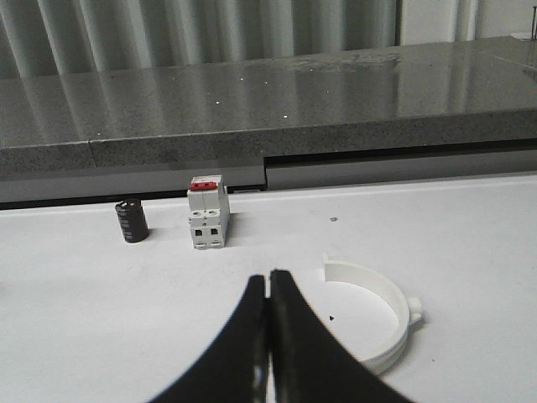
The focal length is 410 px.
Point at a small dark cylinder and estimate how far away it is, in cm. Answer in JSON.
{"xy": [129, 210], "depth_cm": 48.1}
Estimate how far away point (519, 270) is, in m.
0.394
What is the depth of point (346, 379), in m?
0.066
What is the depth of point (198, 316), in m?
0.377
